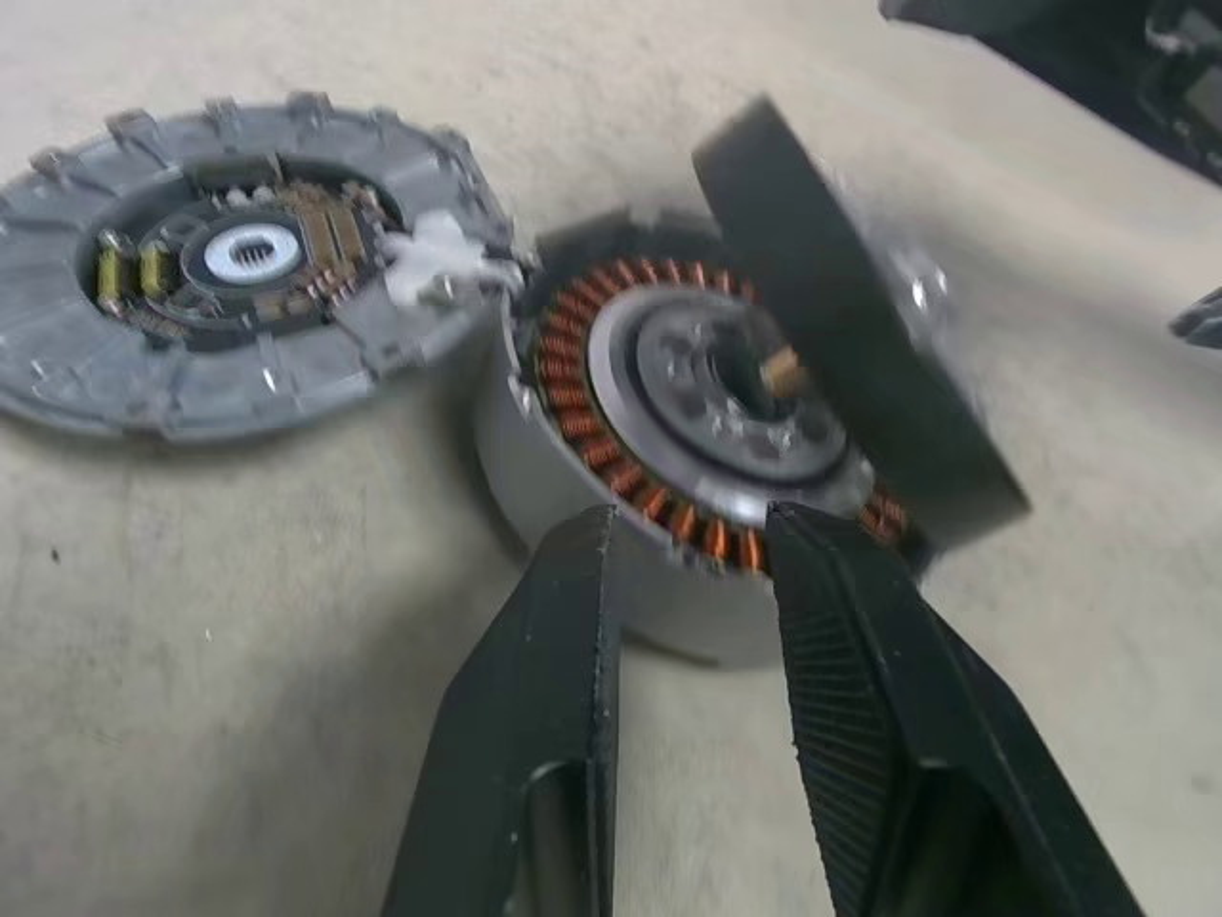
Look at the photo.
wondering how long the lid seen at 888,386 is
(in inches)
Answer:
Best guess, 3.0 inches.
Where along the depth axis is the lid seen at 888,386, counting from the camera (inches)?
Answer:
Depth: 4.0 inches.
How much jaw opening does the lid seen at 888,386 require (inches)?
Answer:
The lid seen at 888,386: about 0.6 inches.
